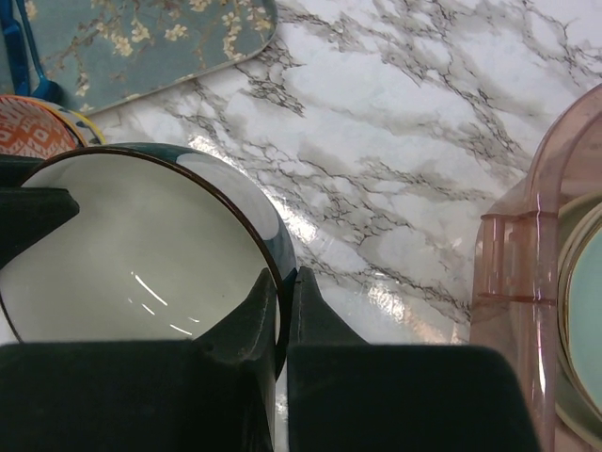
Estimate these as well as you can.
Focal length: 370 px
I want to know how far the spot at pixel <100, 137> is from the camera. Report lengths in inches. 12.8 in.
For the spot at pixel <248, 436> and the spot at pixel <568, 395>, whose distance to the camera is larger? The spot at pixel <568, 395>.
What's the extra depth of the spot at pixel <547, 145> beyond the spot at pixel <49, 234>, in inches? 1.8 in.
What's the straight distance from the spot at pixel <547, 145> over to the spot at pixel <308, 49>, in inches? 10.6 in.
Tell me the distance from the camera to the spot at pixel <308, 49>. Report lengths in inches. 15.1 in.
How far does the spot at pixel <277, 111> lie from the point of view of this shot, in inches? 14.7 in.
